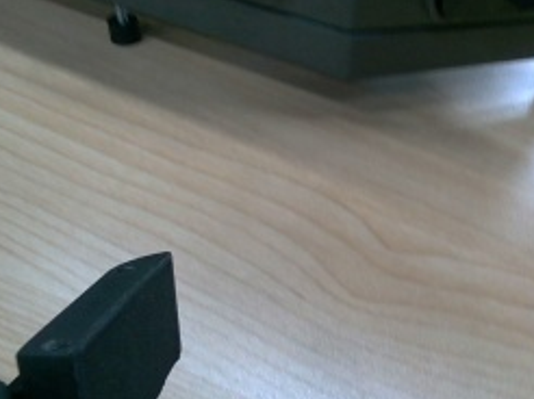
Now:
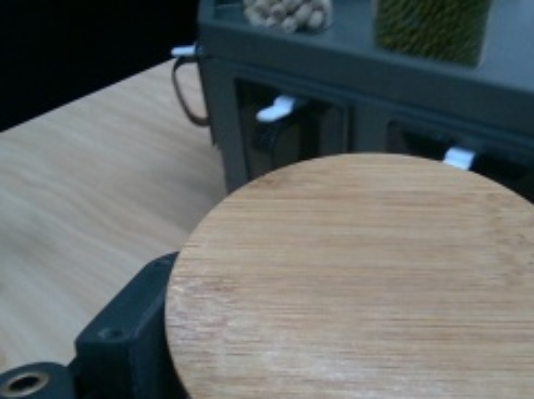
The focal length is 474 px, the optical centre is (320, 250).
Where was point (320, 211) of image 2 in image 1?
out of view
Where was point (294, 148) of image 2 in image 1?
out of view
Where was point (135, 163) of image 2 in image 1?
out of view
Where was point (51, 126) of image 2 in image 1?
out of view
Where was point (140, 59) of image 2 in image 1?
out of view
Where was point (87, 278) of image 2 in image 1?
out of view
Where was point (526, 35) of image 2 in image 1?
out of view
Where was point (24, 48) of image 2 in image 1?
out of view
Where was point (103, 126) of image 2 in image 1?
out of view
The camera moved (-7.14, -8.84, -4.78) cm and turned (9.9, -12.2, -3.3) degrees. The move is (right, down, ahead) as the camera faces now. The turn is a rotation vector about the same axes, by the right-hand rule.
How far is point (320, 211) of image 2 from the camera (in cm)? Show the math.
Match in image 1: out of view, so can't triangulate
Depth by eye ≈ 8.5 cm
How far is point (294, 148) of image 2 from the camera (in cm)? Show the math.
Match in image 1: out of view, so can't triangulate
Depth by eye ≈ 27.9 cm
